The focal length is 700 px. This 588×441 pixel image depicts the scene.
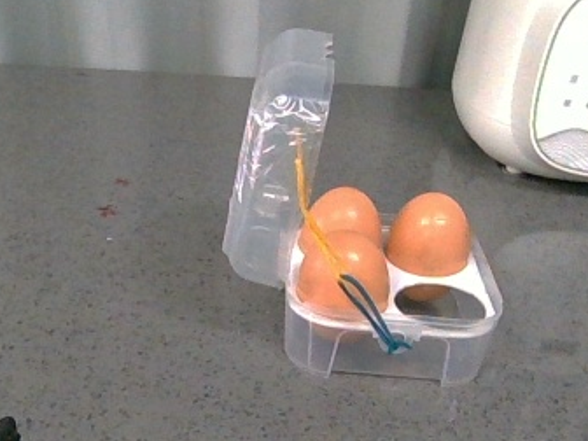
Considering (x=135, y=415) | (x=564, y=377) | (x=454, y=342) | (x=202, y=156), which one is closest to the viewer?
(x=135, y=415)

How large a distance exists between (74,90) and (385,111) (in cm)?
31.2

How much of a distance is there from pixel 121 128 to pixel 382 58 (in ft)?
0.993

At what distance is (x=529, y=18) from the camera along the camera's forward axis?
50.2 centimetres

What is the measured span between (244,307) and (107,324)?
0.237 ft

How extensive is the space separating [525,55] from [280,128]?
0.292 meters

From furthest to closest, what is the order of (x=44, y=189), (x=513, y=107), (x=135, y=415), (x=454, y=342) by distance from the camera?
(x=513, y=107) → (x=44, y=189) → (x=454, y=342) → (x=135, y=415)

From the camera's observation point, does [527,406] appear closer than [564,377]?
Yes

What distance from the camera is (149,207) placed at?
46.9cm

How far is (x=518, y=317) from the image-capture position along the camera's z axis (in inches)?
15.15

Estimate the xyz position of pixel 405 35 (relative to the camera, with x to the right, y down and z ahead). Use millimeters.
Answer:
(114, -189, 757)

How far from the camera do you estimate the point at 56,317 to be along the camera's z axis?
34.7cm

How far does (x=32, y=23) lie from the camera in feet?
2.431

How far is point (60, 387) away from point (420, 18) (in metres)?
0.578

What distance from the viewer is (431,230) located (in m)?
0.351

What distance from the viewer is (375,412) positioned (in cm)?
30.3

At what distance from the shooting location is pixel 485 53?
0.550 meters

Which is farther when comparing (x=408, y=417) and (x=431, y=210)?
(x=431, y=210)

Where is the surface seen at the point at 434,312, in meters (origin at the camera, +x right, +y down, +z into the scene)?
(0.069, 0.046, 0.348)

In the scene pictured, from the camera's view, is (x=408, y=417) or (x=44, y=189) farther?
(x=44, y=189)

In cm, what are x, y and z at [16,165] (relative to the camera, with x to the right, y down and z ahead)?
(-20.8, -4.1, 51.8)

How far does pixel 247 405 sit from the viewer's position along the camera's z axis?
0.982 ft

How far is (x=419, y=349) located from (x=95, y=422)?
0.478ft
